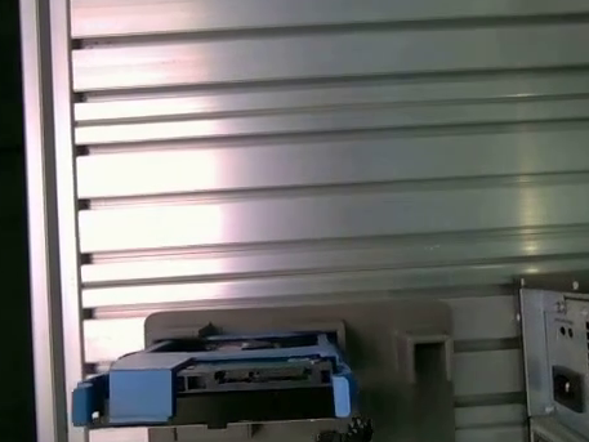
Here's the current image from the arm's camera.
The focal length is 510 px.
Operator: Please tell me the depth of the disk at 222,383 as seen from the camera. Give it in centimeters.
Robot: 21.2 cm
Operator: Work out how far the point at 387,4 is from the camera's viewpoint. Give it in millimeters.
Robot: 384 mm
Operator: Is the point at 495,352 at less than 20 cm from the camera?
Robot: No
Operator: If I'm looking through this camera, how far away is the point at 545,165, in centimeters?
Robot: 37.2 cm
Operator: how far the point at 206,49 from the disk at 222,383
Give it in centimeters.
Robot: 26.2 cm
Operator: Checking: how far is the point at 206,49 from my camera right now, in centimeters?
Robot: 38.4 cm
